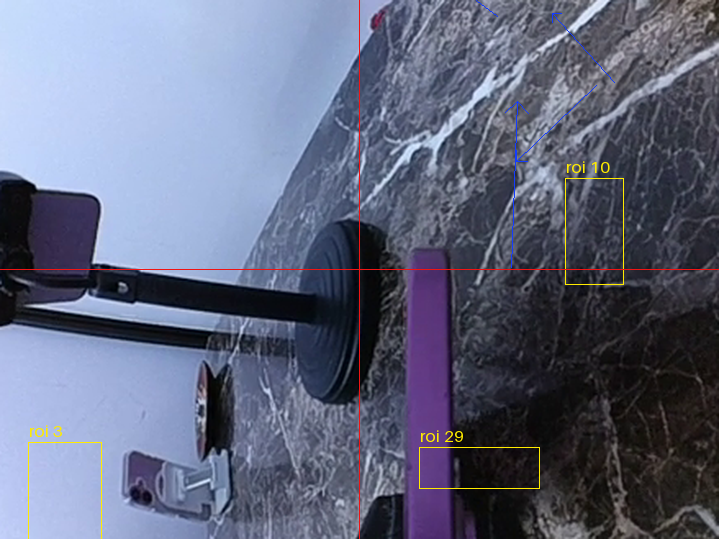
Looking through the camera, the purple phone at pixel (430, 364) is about 8.8 centimetres away.
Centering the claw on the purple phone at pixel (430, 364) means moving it 0.2 centimetres left and 3.1 centimetres up.
